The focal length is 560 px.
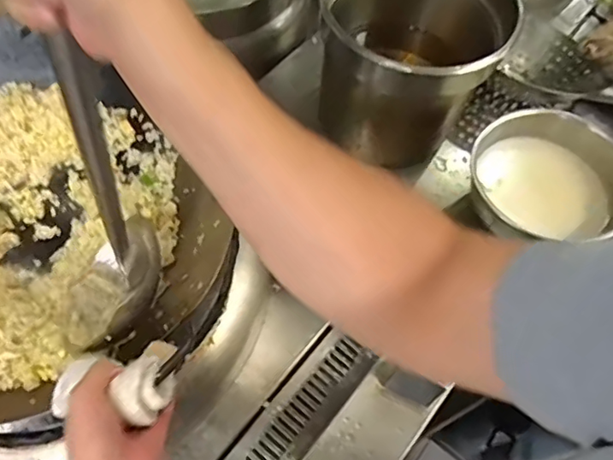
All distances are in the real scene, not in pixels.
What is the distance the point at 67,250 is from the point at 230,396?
0.251m

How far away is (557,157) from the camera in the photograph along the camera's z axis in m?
0.703

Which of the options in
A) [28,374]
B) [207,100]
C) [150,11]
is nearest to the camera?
[150,11]

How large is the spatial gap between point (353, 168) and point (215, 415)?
437mm

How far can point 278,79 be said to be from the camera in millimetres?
866

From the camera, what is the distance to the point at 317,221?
28.9cm

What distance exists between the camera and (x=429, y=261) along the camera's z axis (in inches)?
12.14

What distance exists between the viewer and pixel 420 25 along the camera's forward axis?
2.430 ft

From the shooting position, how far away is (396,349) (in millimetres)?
322

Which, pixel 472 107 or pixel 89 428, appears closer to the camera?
pixel 89 428

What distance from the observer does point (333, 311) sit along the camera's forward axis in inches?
12.68

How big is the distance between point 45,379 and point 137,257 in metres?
0.140

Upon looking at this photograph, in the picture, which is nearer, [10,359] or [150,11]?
[150,11]

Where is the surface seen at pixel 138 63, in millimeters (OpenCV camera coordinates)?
(-78, -76, 251)

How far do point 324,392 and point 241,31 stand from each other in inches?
20.48

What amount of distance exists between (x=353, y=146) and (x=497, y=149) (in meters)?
0.176

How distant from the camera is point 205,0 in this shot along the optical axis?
33.63 inches

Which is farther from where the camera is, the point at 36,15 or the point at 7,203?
the point at 7,203

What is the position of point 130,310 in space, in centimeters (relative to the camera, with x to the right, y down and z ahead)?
(-15.0, 6.8, 46.1)

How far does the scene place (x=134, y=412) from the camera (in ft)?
1.316

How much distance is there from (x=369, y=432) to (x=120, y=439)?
280 mm

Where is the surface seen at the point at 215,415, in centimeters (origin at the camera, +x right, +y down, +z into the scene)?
(-10.9, 21.6, 64.0)

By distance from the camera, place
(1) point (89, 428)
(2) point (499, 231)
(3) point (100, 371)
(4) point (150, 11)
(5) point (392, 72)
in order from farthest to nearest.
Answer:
(2) point (499, 231), (5) point (392, 72), (3) point (100, 371), (1) point (89, 428), (4) point (150, 11)
